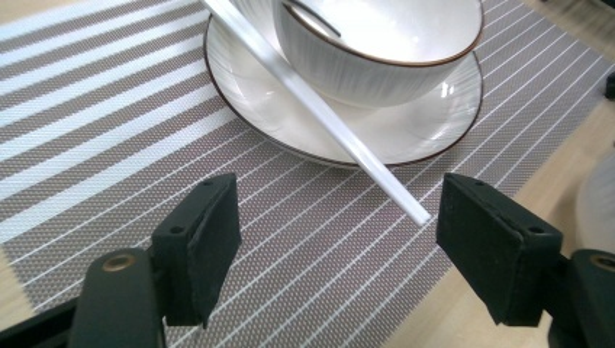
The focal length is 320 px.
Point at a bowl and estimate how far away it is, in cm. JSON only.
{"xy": [408, 32], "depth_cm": 20.3}
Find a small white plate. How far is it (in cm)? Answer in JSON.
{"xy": [406, 132], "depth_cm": 20.5}
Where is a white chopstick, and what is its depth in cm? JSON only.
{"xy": [321, 112], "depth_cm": 16.6}
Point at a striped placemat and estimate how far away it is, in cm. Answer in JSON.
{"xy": [122, 129], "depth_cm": 18.7}
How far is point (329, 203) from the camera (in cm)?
18.4
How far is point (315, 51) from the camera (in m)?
0.148
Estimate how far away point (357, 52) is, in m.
0.138
